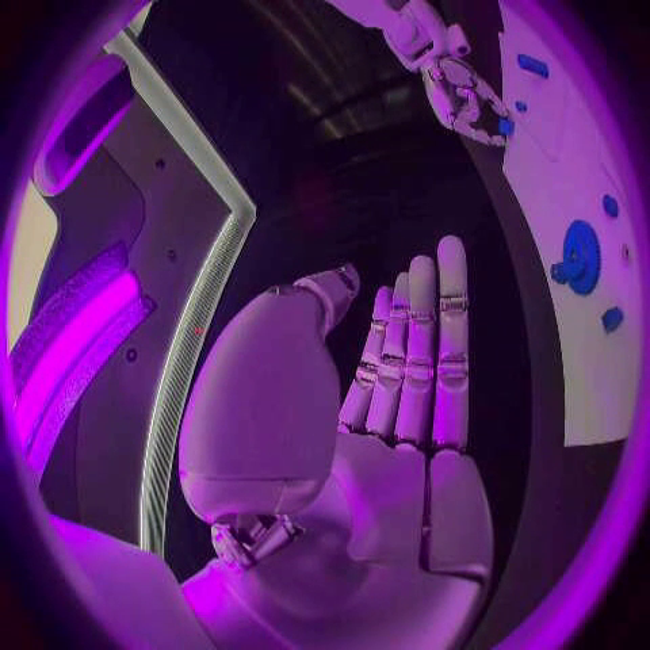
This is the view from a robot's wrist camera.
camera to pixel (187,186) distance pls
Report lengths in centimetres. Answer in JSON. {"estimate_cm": 114.7}
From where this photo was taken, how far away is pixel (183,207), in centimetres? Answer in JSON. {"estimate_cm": 115.2}
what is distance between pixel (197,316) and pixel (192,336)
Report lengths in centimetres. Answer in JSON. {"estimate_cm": 13.7}
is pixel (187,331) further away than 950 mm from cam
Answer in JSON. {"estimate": true}
